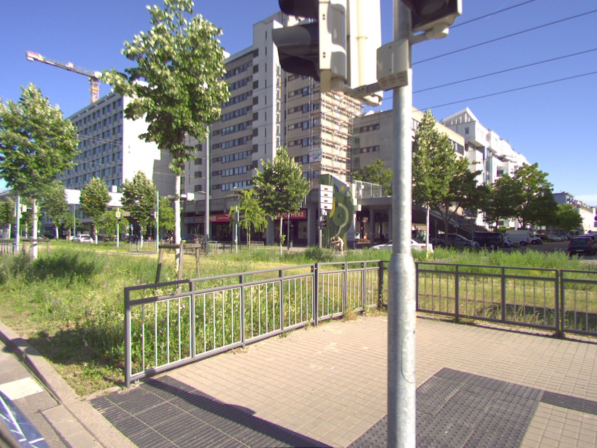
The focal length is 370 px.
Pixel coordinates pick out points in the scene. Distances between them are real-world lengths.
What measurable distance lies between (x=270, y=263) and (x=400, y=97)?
643 inches

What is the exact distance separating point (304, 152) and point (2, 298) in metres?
55.2

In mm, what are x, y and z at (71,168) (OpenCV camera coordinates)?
(-8454, -2026, 13936)

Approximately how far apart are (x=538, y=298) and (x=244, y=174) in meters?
65.8

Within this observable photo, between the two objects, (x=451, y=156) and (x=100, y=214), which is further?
(x=100, y=214)

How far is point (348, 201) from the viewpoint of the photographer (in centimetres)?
4013

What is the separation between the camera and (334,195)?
4134cm

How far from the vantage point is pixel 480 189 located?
3681 centimetres

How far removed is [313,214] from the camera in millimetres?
45783

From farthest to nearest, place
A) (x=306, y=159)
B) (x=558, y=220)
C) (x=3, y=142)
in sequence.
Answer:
(x=558, y=220)
(x=306, y=159)
(x=3, y=142)

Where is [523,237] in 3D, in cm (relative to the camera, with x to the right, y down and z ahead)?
(3380, 200, 5562)

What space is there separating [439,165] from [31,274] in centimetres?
1516

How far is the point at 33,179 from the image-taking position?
12.5 m

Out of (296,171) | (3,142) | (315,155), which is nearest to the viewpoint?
(3,142)

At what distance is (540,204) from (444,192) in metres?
60.4

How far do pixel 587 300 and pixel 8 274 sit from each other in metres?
13.9

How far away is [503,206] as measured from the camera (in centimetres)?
5194

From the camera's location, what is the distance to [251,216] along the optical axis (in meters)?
41.3

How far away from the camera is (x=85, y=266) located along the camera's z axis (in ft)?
37.9

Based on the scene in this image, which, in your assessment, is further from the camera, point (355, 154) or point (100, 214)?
point (355, 154)

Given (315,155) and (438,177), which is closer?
(438,177)

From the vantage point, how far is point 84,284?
355 inches

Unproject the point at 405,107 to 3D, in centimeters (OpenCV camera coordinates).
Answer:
(60, -63, 206)
